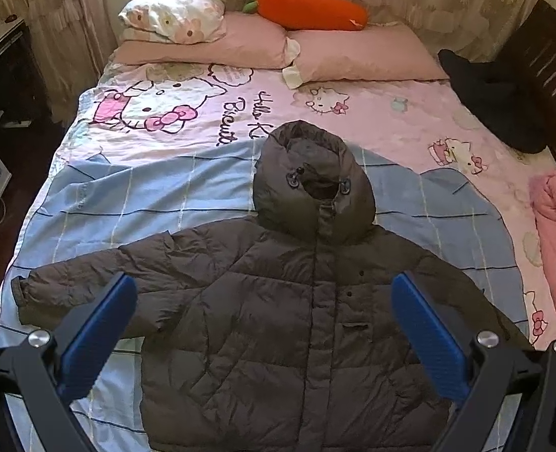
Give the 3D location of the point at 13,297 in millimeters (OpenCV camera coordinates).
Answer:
(-581, 185, 492)

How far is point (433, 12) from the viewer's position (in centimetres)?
108.3

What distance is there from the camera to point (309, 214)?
0.650m

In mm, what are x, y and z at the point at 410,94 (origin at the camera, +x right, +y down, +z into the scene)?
(521, -490, 1038)

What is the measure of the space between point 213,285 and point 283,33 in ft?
3.349

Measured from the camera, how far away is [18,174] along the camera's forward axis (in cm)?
124.1

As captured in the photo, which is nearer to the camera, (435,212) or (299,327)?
(299,327)

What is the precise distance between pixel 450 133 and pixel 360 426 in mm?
958

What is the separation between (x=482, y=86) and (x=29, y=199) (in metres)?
2.148

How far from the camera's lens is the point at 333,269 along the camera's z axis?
63.9 centimetres

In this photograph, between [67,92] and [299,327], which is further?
[67,92]

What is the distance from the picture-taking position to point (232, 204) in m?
0.723

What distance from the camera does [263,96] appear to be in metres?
0.954

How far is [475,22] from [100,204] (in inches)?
69.87

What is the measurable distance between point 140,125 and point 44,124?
122.0cm

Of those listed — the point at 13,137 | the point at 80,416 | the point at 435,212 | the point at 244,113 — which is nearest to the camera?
the point at 80,416

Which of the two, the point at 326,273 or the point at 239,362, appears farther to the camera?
the point at 326,273

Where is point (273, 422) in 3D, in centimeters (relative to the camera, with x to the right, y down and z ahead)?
(-0.2, 35.7, 48.0)

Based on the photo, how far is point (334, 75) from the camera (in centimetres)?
99.9

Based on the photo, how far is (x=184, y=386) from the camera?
485mm

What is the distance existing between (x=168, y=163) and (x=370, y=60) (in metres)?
0.827

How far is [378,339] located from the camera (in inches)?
22.63

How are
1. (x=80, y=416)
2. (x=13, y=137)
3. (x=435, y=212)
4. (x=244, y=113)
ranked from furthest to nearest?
1. (x=13, y=137)
2. (x=244, y=113)
3. (x=435, y=212)
4. (x=80, y=416)
